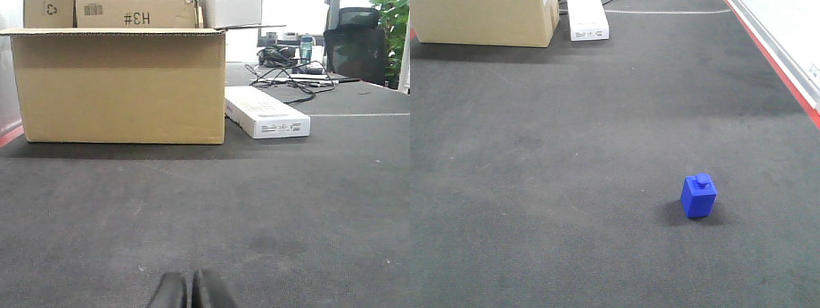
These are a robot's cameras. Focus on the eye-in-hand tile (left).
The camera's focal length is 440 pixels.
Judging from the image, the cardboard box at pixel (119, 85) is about 43.6 cm long.
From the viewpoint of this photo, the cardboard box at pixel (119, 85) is 92.5 cm away.
